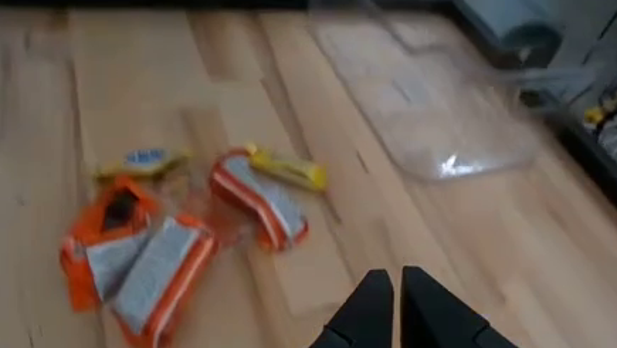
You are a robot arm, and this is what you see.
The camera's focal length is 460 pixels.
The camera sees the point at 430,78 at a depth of 44 cm.
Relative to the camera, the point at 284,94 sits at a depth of 38 cm.
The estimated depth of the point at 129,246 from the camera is 24 cm.
